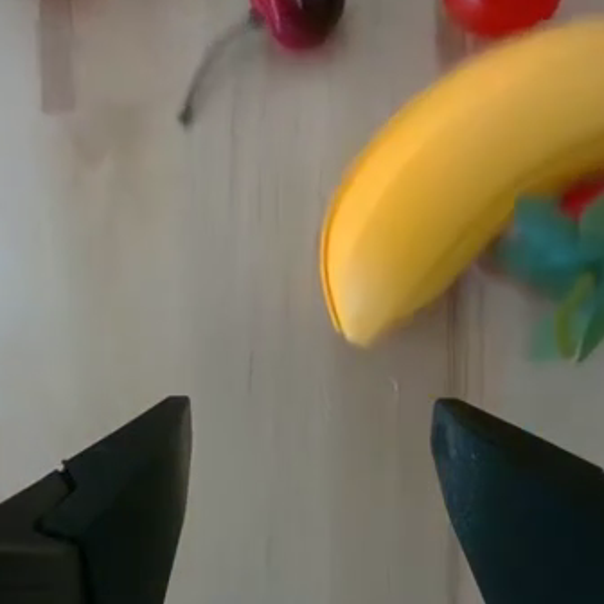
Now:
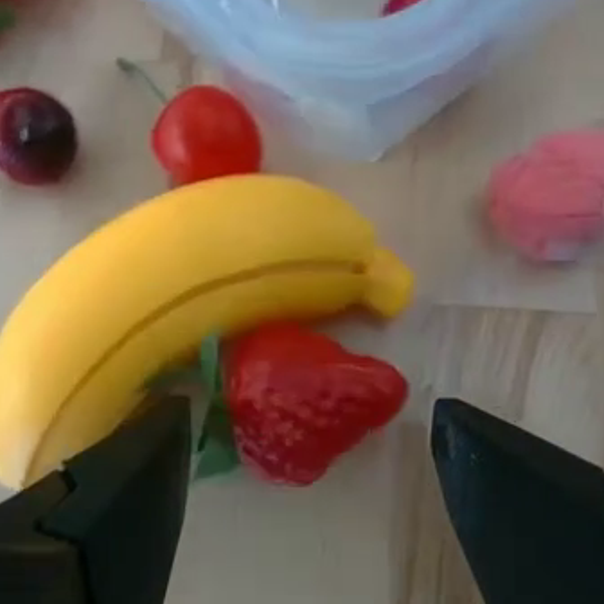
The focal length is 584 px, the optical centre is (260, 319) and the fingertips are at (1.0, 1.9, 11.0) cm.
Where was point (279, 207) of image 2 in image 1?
out of view
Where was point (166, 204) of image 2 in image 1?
[491, 71]
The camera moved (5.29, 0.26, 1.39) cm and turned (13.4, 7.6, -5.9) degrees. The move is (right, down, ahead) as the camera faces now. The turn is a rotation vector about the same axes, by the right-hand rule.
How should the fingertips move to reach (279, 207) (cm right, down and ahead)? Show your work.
In image 1: out of view, so can't triangulate
Depth ≈ 11.6 cm
Right of the camera = (x − centre x) × depth / focal length = (279 − 260) × 11.6 / 584 = 0.4 cm
Down from the camera = (y − centre y) × depth / focal length = (207 − 319) × 11.6 / 584 = -2.2 cm
From the fingertips = (right, down, depth) − fingertips = (0.4, -2.2, 11.6) − (1.0, 1.9, 11.0) = (-0.6, -4.1, 0.6) cm
If I closed now, would that point be between the fingertips? no
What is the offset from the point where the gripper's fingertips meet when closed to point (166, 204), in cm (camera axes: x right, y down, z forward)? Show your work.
In image 1: (491, 71)
Lens distortion: small
With the camera's turn undone = (491, 71) rotated by (-13.4, -7.6, 5.9) degrees = (409, 245)
Parallax in x = 409 − 166 = 243 px
Pixels from centre = 409 − 260 = 149 px
Depth = (focal length × move right − pixels from centre × move ahead) / parallax = (584 × 5.29 − 149 × 1.39) / 243 = (3089.36 − 207.11) / 243 = 2882.25 / 243 = 11.9 cm
Right of the camera = (x − centre x) × depth / focal length = (166 − 260) × 11.9 / 584 = -1.9 cm
Down from the camera = (y − centre y) × depth / focal length = (204 − 319) × 11.9 / 584 = -2.3 cm
From the fingertips = (right, down, depth) − fingertips = (-1.9, -2.3, 11.9) − (1.0, 1.9, 11.0) = (-2.9, -4.2, 0.9) cm
If I closed now, would that point be between the fingertips? no
